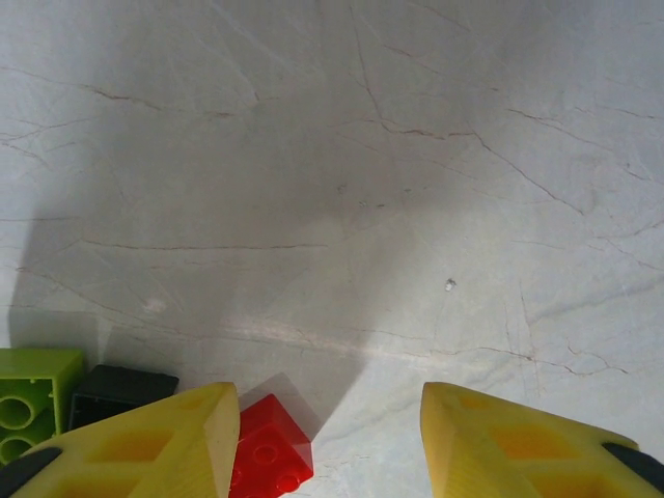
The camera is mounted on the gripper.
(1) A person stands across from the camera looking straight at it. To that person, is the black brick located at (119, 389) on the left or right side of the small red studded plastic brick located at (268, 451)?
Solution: right
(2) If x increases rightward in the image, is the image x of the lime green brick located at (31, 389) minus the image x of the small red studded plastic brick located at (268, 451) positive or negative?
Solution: negative
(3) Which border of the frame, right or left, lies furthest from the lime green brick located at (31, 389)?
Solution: right
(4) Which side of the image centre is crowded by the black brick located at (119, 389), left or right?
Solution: left
